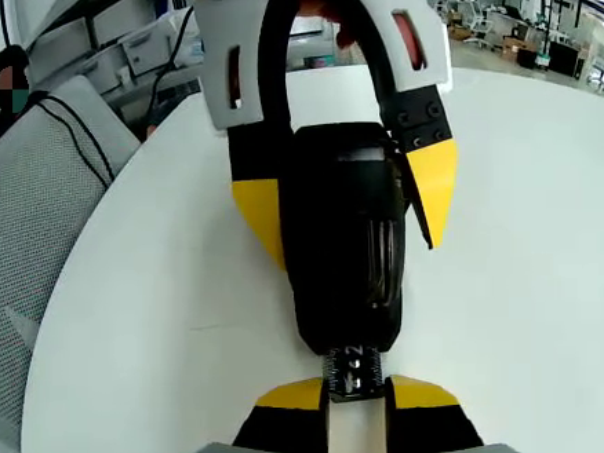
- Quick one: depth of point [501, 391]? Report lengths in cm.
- Estimated at 9.7 centimeters.
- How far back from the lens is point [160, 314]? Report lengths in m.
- I'd estimate 0.165 meters.
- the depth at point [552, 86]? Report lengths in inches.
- Roughly 14.6 inches from the viewpoint.
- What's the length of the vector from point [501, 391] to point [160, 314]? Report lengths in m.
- Looks like 0.196 meters.
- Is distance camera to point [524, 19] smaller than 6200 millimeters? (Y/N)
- Y
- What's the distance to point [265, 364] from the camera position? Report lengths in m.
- Maybe 0.134 meters.
